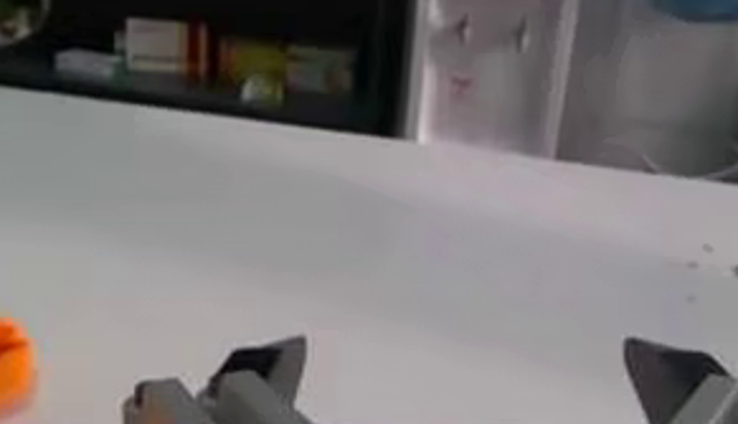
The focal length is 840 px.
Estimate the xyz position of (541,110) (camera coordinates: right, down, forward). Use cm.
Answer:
(33.2, -19.5, 158.0)

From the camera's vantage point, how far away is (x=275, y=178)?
58.4 centimetres

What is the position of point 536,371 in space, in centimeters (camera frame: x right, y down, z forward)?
(8.2, 7.7, 40.6)

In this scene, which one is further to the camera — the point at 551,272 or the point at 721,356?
the point at 551,272

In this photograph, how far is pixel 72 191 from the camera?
546 mm

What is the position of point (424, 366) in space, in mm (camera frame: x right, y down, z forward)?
(27, 73, 402)

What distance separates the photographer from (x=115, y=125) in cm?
65.2

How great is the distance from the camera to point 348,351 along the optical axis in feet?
1.348

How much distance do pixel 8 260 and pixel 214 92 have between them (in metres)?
1.356

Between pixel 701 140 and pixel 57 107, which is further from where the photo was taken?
pixel 701 140

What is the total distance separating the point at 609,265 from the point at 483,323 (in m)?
0.114

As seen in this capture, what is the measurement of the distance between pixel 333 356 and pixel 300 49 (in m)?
1.519

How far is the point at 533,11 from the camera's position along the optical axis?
4.921 ft

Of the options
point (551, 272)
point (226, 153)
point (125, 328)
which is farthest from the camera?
point (226, 153)

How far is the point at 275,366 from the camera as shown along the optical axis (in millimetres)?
219

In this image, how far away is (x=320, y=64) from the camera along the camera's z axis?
185.1 centimetres

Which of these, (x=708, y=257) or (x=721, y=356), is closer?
(x=721, y=356)

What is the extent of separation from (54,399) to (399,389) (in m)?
0.147

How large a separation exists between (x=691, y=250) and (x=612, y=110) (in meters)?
1.392

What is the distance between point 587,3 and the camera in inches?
69.11

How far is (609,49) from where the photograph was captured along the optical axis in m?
1.787

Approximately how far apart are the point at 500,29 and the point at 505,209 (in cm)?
102.6

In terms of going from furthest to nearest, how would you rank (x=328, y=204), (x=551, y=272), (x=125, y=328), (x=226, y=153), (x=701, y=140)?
(x=701, y=140) > (x=226, y=153) > (x=328, y=204) > (x=551, y=272) > (x=125, y=328)
